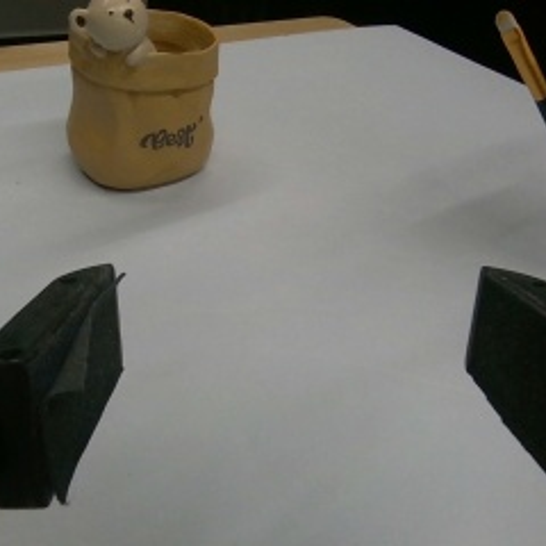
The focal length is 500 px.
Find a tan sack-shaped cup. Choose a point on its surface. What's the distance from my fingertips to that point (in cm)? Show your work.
Where the fingertips would meet: pixel (288, 306), depth ≈ 11.4 cm
Tan sack-shaped cup: pixel (139, 117), depth ≈ 25.4 cm
Forward = object depth − fingertip depth = 25.4 − 11.4 = 14.0 cm
Right of the fingertips ≈ -6.4 cm
Down from the fingertips ≈ -8.8 cm
Total distance = √(forward² + right² + down²) = √(14.0² + (-6.4)² + (-8.8)²) = 17.7 cm
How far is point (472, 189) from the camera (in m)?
0.349
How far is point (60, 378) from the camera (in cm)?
7.3
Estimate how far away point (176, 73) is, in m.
0.249
